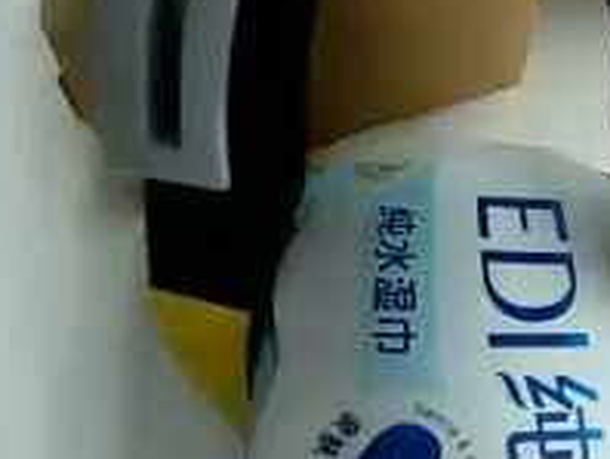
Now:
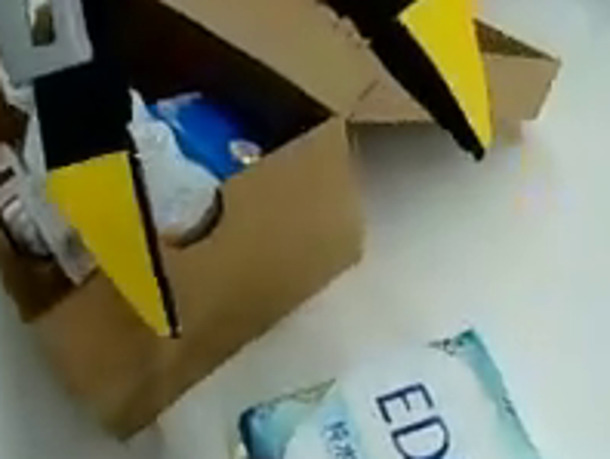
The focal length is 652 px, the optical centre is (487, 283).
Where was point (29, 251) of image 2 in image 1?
out of view
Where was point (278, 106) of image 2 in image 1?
out of view
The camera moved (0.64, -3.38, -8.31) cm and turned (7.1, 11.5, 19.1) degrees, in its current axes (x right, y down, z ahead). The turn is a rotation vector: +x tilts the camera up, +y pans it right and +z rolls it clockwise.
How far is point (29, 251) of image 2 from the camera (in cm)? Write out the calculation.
Match in image 1: out of view, so can't triangulate
Depth ≈ 30.2 cm
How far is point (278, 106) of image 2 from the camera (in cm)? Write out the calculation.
Match in image 1: out of view, so can't triangulate
Depth ≈ 29.6 cm
